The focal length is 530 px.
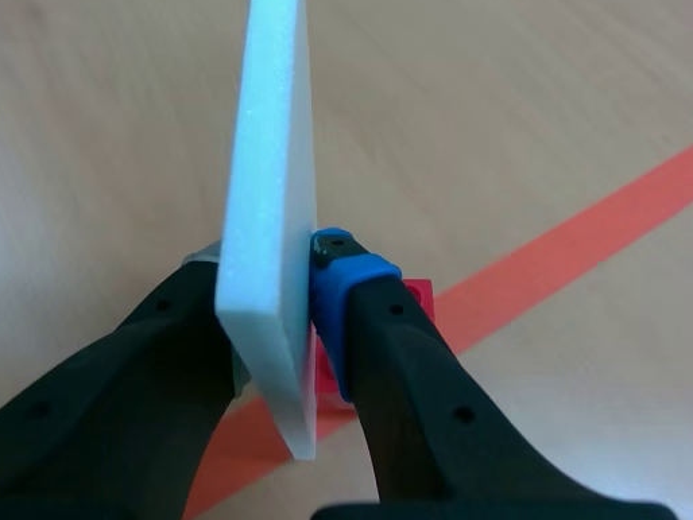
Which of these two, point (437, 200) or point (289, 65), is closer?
point (289, 65)

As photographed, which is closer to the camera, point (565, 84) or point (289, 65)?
point (289, 65)

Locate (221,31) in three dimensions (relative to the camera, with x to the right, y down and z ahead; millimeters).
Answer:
(-58, -106, 240)

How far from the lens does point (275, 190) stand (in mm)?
71

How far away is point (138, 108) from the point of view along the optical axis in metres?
0.214

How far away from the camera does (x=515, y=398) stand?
0.170 meters

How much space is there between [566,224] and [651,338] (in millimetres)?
51

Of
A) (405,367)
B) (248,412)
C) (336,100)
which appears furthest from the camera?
(336,100)

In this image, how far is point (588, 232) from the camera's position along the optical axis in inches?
7.98

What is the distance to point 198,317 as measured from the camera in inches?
3.54

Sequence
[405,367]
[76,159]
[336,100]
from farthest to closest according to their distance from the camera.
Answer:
[336,100]
[76,159]
[405,367]

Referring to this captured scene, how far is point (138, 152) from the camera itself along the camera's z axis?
0.204 m

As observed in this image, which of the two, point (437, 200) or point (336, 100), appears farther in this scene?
point (336, 100)

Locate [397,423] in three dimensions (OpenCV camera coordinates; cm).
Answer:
(0.7, 2.3, 7.4)

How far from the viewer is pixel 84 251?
0.597ft

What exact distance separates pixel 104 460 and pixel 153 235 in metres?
0.131

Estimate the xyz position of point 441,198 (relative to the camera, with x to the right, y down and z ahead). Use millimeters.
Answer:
(37, -24, 205)

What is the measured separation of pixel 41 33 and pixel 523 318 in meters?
0.239

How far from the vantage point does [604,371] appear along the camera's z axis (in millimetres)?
177

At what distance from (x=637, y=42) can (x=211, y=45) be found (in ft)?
0.692

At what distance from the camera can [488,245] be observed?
0.196 meters

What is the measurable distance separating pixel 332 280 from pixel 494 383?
0.304 feet

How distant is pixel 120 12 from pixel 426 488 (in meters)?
0.257
